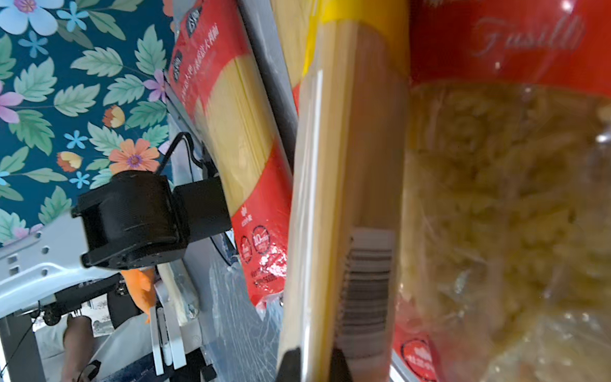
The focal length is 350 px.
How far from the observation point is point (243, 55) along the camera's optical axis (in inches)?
11.60

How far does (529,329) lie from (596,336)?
0.59 inches

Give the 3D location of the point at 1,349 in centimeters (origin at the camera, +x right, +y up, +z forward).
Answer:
(-64.2, -30.8, 74.6)

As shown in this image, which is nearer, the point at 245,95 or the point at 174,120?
the point at 245,95

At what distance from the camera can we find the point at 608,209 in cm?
7.6

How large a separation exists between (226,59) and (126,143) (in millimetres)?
443

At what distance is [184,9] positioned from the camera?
0.456 m

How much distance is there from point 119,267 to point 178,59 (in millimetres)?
236

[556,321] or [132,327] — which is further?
[132,327]

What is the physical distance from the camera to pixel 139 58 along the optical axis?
58.5 cm

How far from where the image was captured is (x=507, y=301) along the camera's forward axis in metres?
0.100

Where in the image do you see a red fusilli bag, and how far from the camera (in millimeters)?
[598,190], 77 millimeters

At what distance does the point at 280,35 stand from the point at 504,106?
0.564 feet

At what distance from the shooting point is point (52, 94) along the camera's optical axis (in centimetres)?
54.4

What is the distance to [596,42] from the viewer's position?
7.3 cm

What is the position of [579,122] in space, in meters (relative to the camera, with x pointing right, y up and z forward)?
(0.062, 0.015, 0.079)

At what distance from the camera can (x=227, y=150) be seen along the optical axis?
0.987 ft

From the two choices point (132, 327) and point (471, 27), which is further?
point (132, 327)
